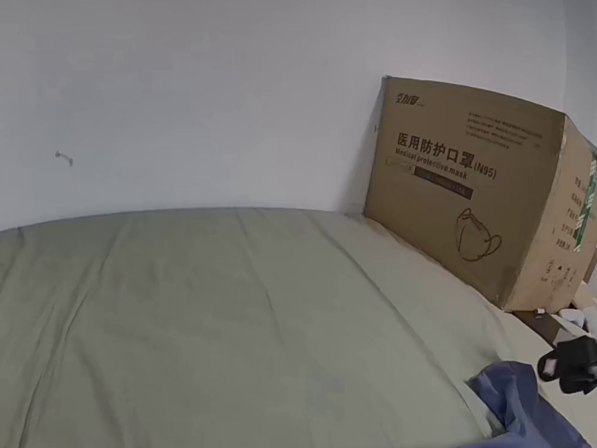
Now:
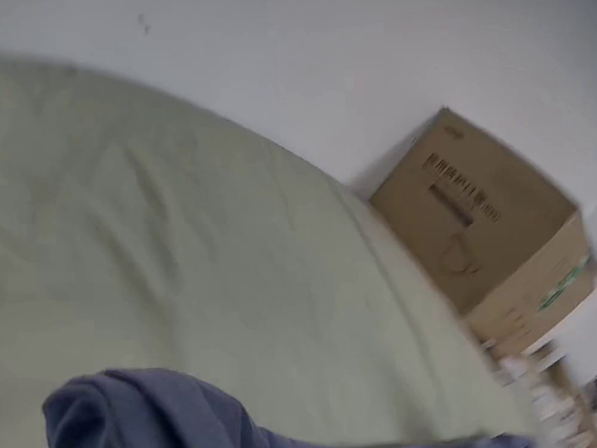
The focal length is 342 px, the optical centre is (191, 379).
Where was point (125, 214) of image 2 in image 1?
[87, 439]
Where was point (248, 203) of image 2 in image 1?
[225, 327]
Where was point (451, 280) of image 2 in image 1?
[478, 266]
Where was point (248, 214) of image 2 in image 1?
[227, 347]
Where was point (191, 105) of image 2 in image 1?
[148, 207]
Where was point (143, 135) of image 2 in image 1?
[97, 290]
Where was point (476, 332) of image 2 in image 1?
[525, 308]
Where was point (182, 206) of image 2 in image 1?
[148, 387]
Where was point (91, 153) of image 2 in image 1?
[44, 354]
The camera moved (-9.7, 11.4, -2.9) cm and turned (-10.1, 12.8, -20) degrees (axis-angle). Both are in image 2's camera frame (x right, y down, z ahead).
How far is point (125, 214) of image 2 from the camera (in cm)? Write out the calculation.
Same point in image 1: (87, 439)
Lens distortion: too large to triangulate
Depth ≈ 29.5 cm
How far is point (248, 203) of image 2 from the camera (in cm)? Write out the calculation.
Same point in image 1: (225, 327)
Lens distortion: too large to triangulate
Depth ≈ 44.1 cm
